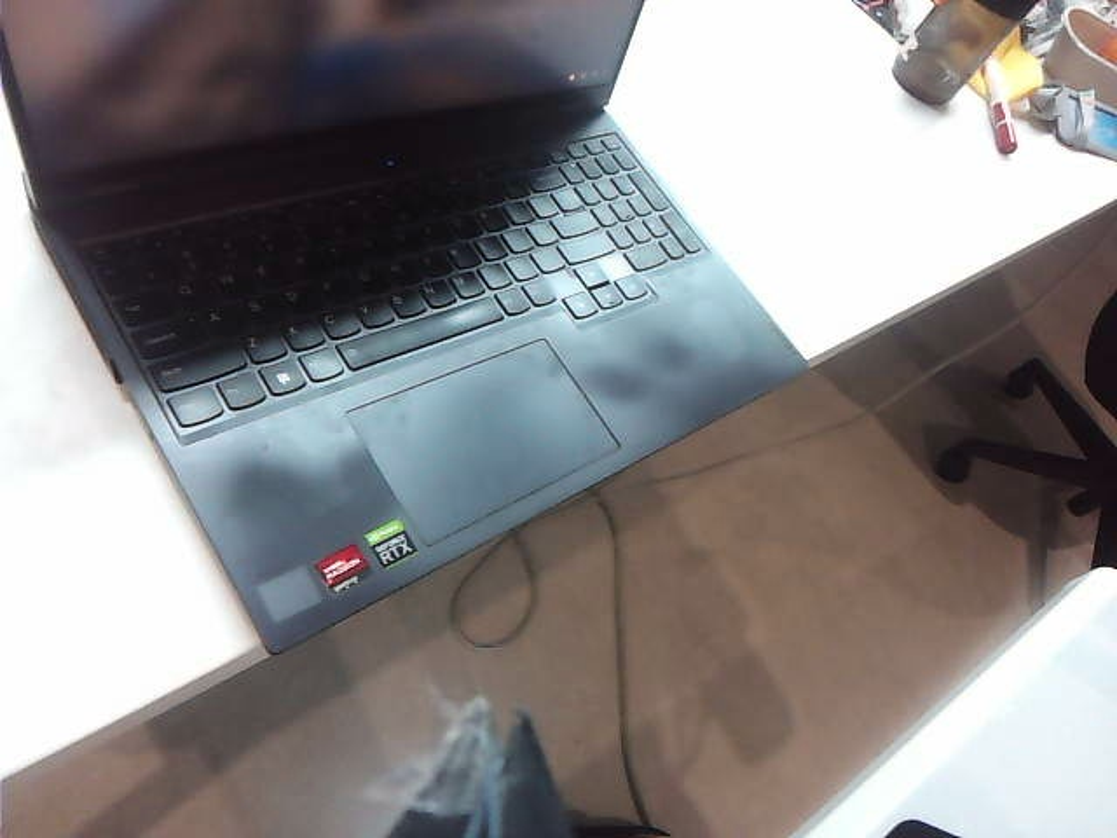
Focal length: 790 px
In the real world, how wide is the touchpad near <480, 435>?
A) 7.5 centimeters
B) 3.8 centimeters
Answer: A
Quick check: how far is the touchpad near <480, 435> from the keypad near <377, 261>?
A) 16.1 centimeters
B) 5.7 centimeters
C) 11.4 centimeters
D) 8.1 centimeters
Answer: C
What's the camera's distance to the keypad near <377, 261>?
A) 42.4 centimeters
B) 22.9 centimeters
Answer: A
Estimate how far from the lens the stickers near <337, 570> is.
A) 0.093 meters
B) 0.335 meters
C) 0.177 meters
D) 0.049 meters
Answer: B
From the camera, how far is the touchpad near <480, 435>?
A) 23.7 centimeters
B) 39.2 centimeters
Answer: B
